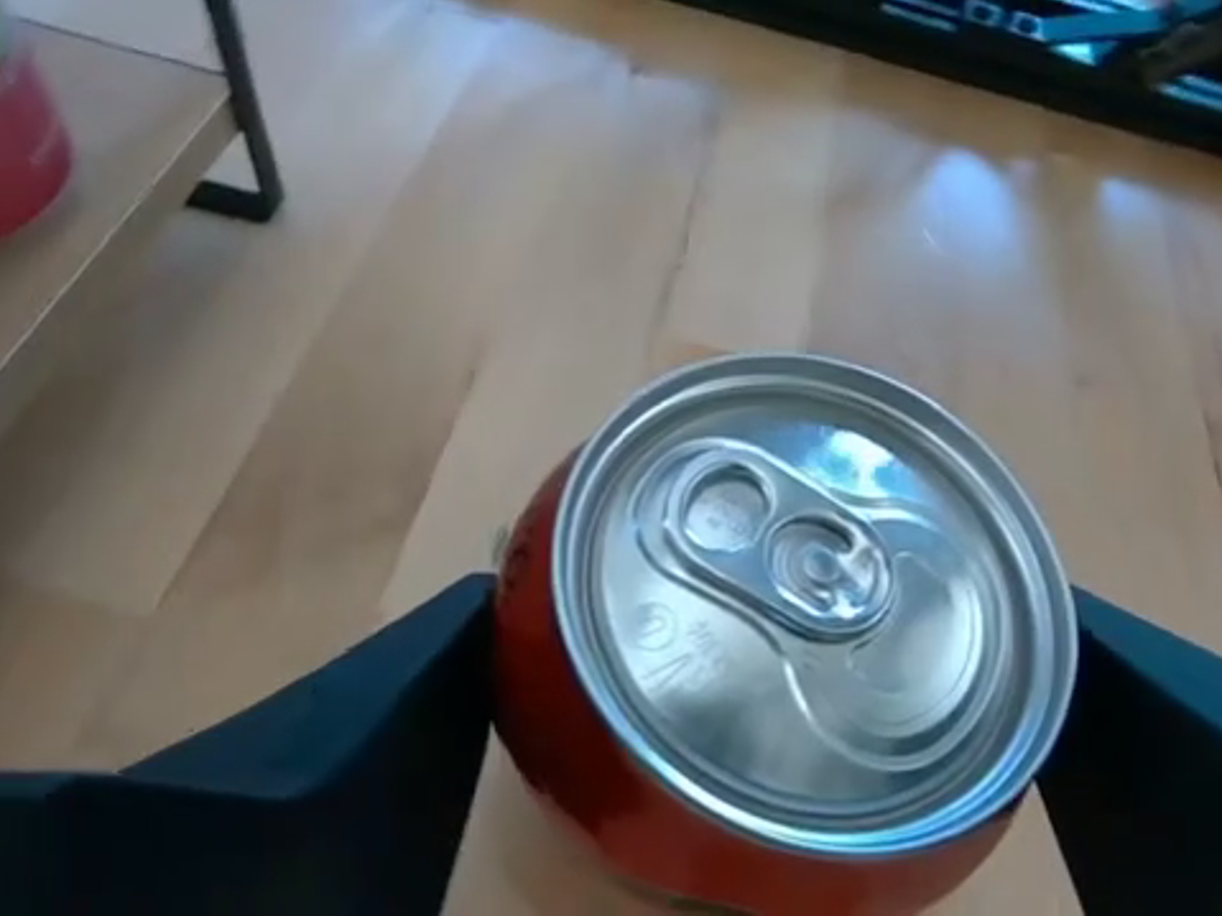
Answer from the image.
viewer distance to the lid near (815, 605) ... 3.2 inches
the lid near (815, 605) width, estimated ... 2.1 inches
